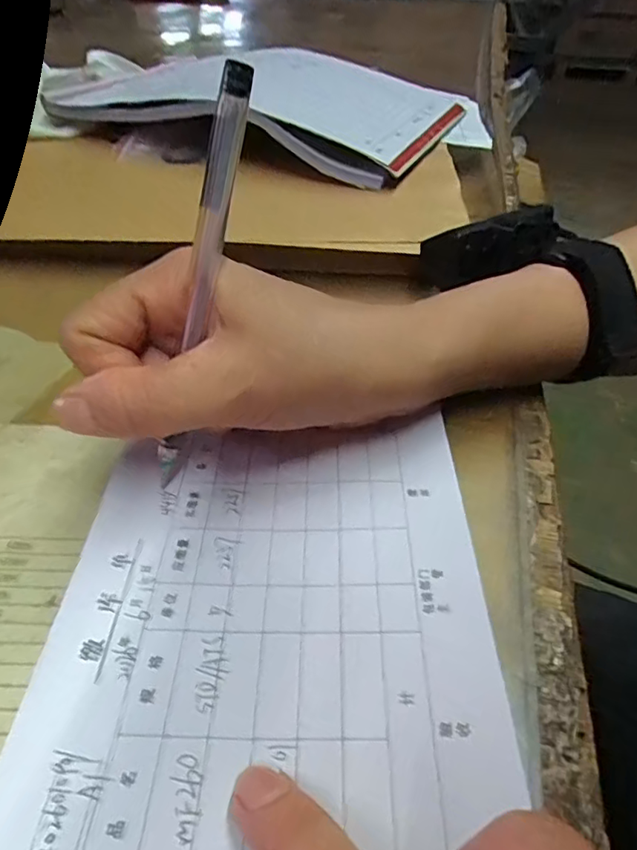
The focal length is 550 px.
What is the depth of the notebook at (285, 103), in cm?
45.4
